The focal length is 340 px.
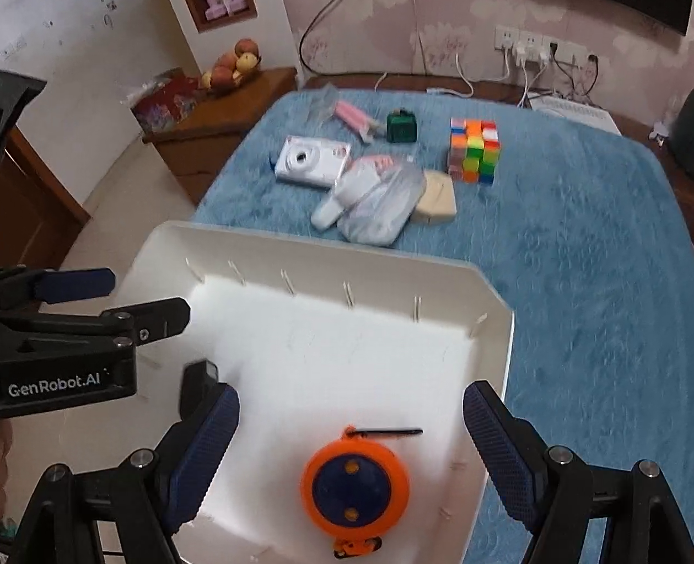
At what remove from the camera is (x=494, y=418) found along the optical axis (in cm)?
8.5

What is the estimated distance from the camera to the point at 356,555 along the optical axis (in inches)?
7.26

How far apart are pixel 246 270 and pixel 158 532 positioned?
28.2 centimetres

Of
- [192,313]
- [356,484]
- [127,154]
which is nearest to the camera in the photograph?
[356,484]

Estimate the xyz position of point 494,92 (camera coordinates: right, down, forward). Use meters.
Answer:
(0.507, -0.664, 0.969)

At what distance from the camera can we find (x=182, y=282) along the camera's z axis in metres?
0.326

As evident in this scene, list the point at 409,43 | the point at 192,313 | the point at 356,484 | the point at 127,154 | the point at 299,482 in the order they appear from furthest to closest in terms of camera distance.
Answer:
the point at 127,154
the point at 409,43
the point at 192,313
the point at 299,482
the point at 356,484

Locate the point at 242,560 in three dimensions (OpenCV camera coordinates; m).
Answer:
(-0.075, 0.193, 0.170)

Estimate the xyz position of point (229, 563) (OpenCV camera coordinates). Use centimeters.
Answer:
(-8.0, 18.6, 15.8)

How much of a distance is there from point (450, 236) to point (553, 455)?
0.922 feet

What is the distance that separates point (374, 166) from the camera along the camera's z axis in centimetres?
36.6

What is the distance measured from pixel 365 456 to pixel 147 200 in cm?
182.5

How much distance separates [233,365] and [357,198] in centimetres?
19.6

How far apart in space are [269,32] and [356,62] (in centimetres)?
35.6

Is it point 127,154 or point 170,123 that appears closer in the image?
point 170,123

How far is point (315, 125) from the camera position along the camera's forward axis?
18.45 inches

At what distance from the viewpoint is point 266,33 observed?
97.0 centimetres

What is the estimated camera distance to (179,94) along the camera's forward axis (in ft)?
2.999

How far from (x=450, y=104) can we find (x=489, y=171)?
0.186 m

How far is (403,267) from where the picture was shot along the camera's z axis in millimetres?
232

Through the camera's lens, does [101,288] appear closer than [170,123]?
Yes

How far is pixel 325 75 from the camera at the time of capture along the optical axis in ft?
3.923
